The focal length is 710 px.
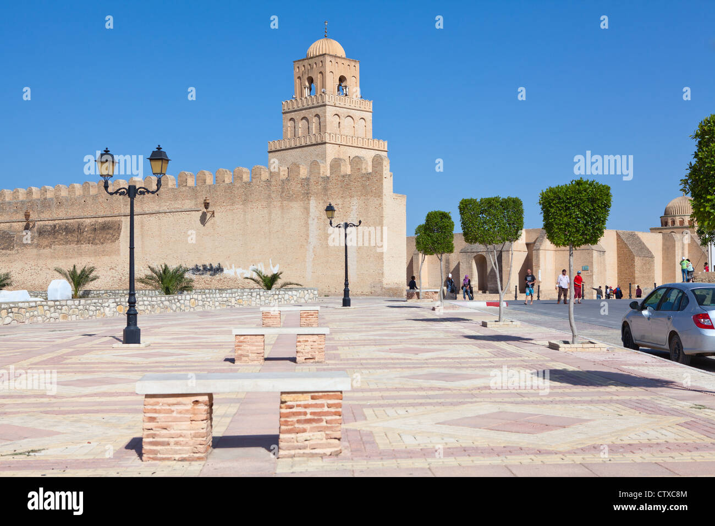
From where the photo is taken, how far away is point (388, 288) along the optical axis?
3319 centimetres

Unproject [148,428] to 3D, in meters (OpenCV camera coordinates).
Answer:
(-1.37, 1.09, 4.65)

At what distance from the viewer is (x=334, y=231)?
34188 millimetres

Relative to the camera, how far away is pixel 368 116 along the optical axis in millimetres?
47812

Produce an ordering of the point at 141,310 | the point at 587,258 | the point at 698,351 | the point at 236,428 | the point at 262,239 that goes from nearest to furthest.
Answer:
the point at 236,428, the point at 698,351, the point at 141,310, the point at 262,239, the point at 587,258

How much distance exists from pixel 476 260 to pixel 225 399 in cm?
4066

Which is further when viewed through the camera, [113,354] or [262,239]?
[262,239]

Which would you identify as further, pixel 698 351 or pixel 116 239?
pixel 116 239

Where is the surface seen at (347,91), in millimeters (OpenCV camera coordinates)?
(-648, -11528, 47531)

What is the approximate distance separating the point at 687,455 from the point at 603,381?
10.9 feet

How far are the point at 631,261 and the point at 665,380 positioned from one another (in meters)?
41.7

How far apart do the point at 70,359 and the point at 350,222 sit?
24378 millimetres

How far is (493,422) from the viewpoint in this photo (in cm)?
567

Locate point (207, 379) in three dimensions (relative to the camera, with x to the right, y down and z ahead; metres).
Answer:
(-1.01, 0.79, 4.76)

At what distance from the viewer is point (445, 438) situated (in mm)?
5137

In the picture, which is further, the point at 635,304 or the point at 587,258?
the point at 587,258

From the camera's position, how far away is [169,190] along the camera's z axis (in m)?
39.5

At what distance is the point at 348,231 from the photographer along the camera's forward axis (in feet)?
112

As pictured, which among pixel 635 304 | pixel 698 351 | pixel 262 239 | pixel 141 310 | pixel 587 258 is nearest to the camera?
pixel 698 351

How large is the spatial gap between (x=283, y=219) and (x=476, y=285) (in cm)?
1578

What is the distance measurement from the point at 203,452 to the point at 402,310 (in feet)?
60.5

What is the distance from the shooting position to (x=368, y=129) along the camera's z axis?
157 feet

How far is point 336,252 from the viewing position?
3422 centimetres
